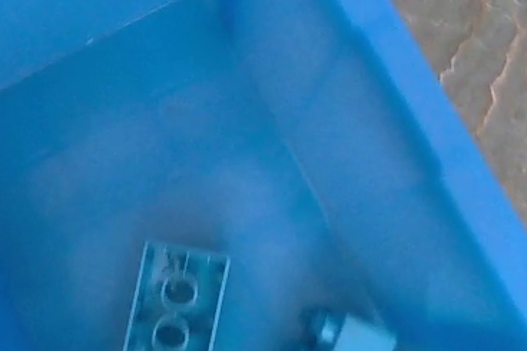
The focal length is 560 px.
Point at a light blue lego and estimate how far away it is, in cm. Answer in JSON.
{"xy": [182, 280], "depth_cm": 21.2}
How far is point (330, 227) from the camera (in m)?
0.224
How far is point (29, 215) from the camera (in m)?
0.226
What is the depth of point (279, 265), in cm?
22.5
